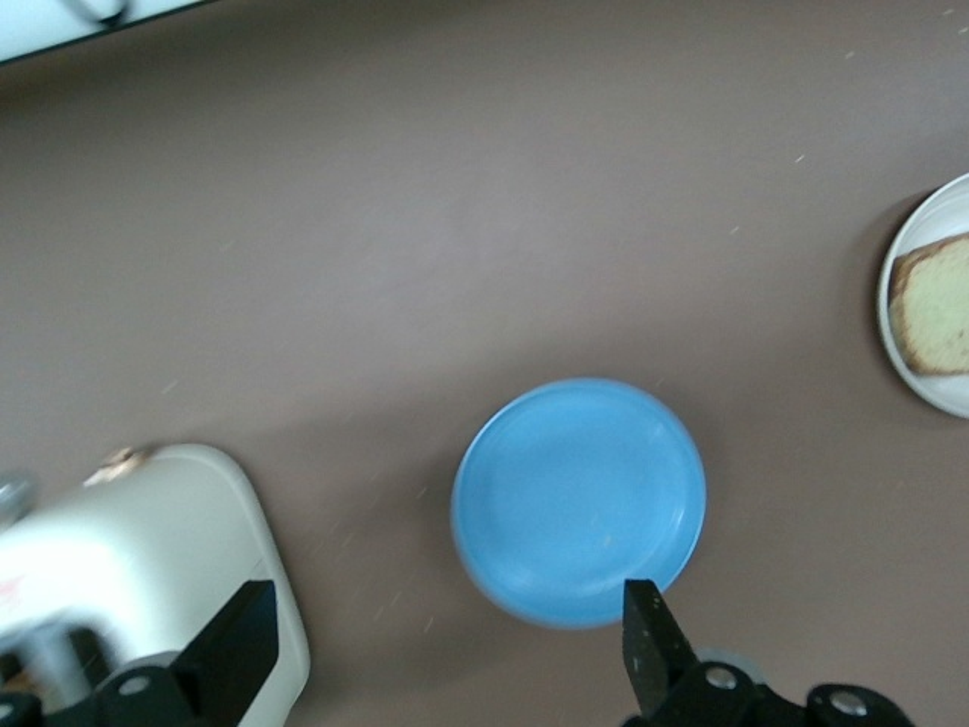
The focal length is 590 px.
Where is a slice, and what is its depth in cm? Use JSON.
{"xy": [930, 276], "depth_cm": 45.7}
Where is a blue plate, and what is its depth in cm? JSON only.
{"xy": [580, 496], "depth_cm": 47.6}
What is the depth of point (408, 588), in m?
0.485
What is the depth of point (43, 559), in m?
0.306
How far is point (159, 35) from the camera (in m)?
0.429
